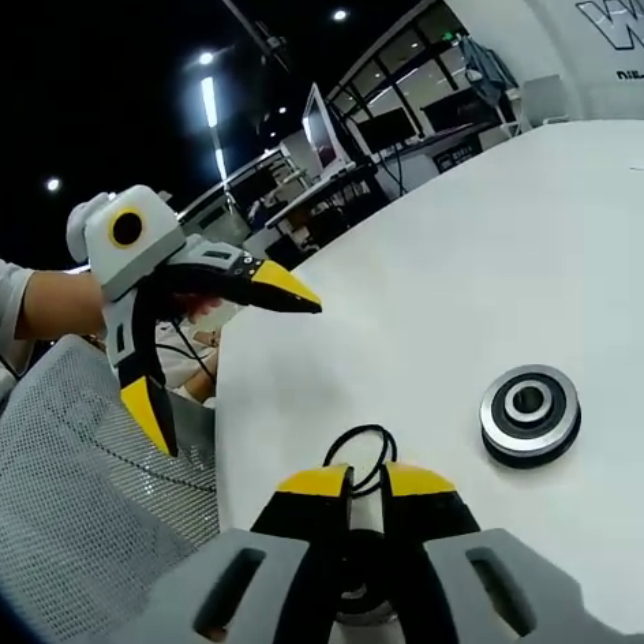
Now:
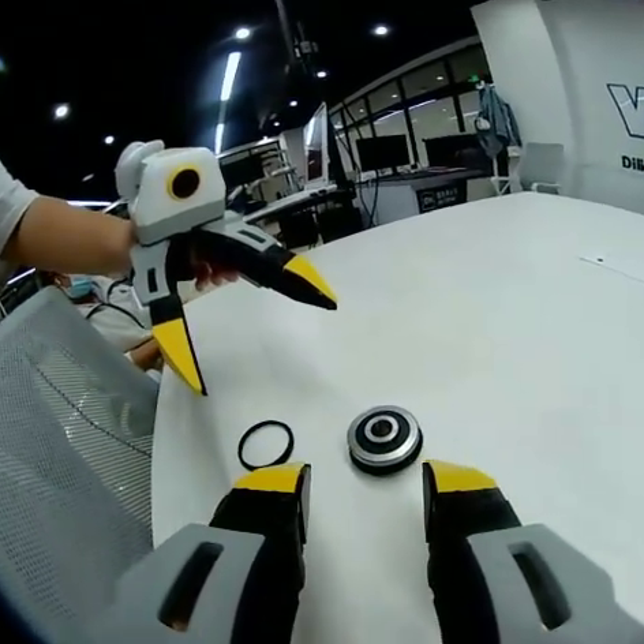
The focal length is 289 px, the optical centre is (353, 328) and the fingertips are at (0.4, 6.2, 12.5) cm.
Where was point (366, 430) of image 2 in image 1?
[506, 404]
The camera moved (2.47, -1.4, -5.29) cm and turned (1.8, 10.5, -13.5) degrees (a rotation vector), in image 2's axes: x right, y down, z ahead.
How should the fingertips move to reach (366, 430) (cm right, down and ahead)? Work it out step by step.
In image 1: (506, 404)
Lens distortion: too large to triangulate
Depth by eye: about 15.8 cm
Right of the camera: about 0.7 cm
Down from the camera: about 5.8 cm
Offset = (right, down, depth) - fingertips = (0.7, 5.8, 15.8) - (0.4, 6.2, 12.5) = (0.3, -0.4, 3.3) cm
Would closing now pinch that exact spot? no
